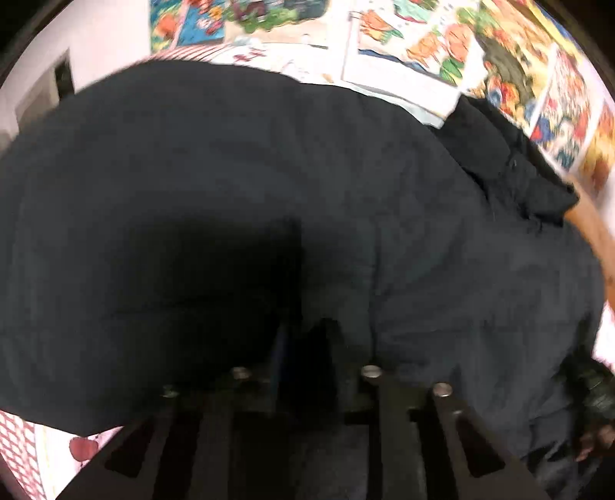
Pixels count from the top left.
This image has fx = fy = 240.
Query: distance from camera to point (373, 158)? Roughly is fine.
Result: 151 mm
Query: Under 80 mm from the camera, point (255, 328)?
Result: No
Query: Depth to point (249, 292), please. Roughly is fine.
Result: 113 mm
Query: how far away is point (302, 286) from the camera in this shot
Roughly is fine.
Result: 122 mm
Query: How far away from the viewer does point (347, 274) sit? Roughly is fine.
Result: 128 mm
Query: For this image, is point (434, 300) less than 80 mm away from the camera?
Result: No
